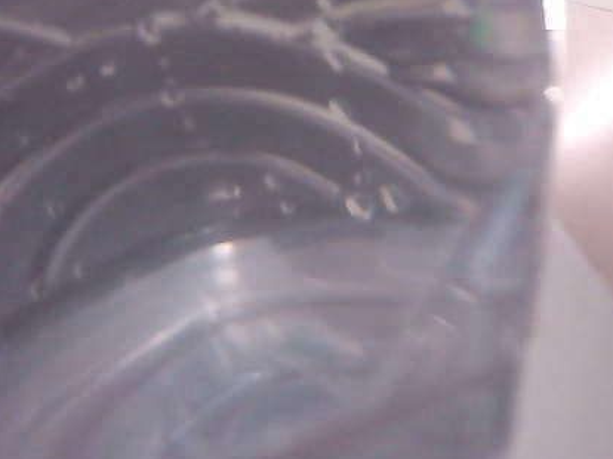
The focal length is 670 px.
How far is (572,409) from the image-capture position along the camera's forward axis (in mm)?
291

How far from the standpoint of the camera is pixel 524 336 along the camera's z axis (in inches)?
11.62

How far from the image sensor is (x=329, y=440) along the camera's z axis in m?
0.222

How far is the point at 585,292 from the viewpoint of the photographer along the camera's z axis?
1.118 ft

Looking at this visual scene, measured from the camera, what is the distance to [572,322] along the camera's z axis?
32.2cm

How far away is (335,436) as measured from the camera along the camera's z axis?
22.4cm

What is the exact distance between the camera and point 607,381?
1.039ft

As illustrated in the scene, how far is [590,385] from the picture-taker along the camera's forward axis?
0.307 m

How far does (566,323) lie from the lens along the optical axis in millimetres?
319
